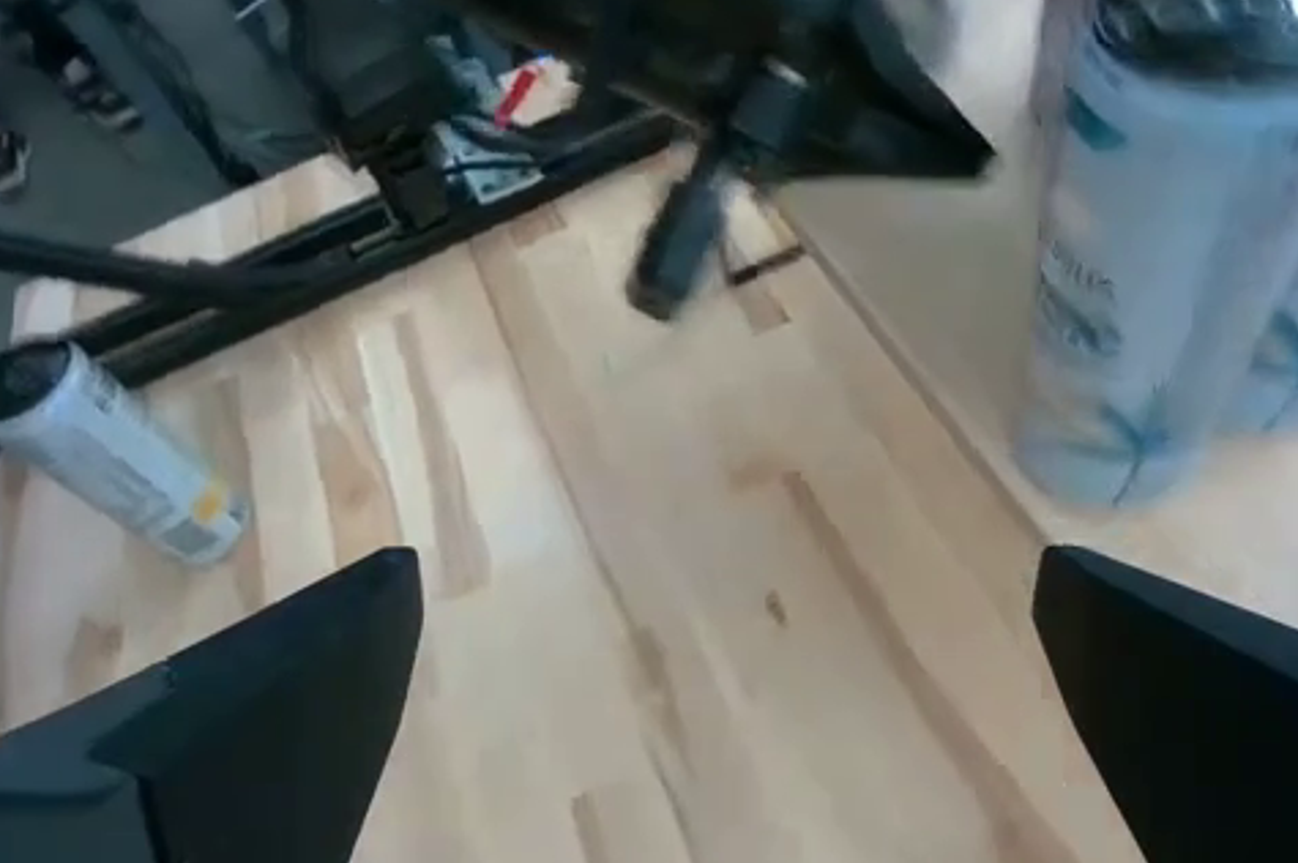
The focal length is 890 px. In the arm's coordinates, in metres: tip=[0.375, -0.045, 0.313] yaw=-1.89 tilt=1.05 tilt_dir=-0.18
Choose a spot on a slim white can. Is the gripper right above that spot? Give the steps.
Slim white can: at (58, 411)
Going straight down, the gripper lands: below the image
Error right in the image ≈ -0.348 m
Error up in the image ≈ 0.223 m
Image right, in the arm's axes = (cos(yaw), sin(yaw)) = (cos(-1.89), sin(-1.89)) = (-0.314, -0.949)
Image up, in the arm's axes = (-sin(yaw), cos(yaw)) = (0.949, -0.314)
Move = error right × image right + error up × image up = -0.348 × (-0.314, -0.949) + 0.223 × (0.949, -0.314) = (0.321, 0.260) m
New position = tip + move = (0.375, -0.045) + (0.321, 0.260) = (0.696, 0.215) m
Length of the move = √(0.321² + 0.260²) = 0.413 m
Lined up (within 0.02 m)? 0.413 ≥ 0.02, so no
